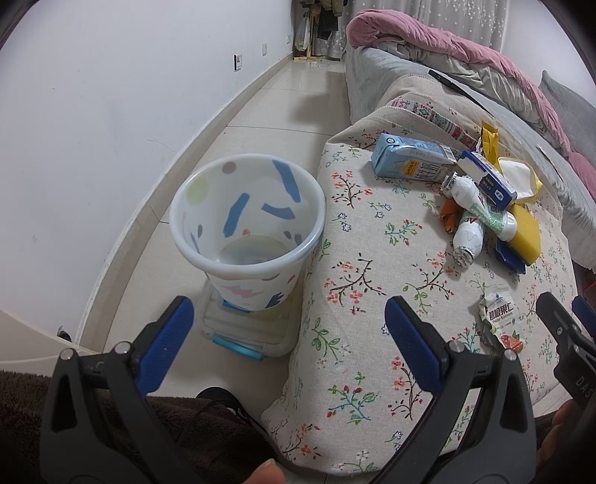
Does the gap between the lens and pixel (123,87) exceed 81 centimetres?
A) No
B) Yes
A

What depth does the camera see pixel (387,261) at?
A) 69.2 centimetres
B) 37.6 centimetres
C) 11.1 centimetres
D) 20.4 centimetres
D

Say which is more distant from the camera: pixel (254,172) or pixel (254,91).
A) pixel (254,91)
B) pixel (254,172)
A

Could you estimate how far pixel (482,193) is from the camera?
A) 20.4 centimetres
B) 33.3 centimetres
A

Report the depth value at pixel (145,122).
A) 47.8 centimetres
B) 85.8 centimetres
A

